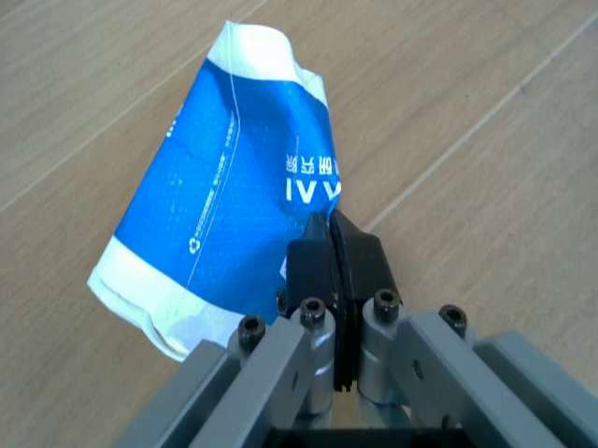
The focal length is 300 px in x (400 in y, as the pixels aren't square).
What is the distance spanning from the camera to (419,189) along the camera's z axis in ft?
0.49

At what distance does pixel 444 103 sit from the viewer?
16.0 cm

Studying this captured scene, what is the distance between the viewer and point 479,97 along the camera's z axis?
0.16 m

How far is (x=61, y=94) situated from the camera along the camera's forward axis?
20.1cm

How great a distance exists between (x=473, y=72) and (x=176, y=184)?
0.536 feet

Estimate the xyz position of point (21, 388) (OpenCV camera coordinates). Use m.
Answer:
(-0.136, 0.061, 0.147)

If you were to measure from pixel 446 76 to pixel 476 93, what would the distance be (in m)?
0.02

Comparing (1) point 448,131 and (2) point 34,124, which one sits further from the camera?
(2) point 34,124

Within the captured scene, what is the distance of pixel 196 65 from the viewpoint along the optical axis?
0.19m

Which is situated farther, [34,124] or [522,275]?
[34,124]

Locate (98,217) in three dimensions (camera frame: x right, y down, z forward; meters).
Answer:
(-0.113, -0.003, 0.169)

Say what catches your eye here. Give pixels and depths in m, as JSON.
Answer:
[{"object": "carton", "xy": [234, 214], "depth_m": 0.143}]

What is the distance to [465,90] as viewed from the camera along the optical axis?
161 millimetres

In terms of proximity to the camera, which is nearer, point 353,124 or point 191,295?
point 191,295

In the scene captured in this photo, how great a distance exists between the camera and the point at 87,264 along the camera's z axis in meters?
0.16

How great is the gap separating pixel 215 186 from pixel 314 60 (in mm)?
86

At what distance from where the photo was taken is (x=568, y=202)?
137 millimetres

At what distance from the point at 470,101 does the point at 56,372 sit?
236mm
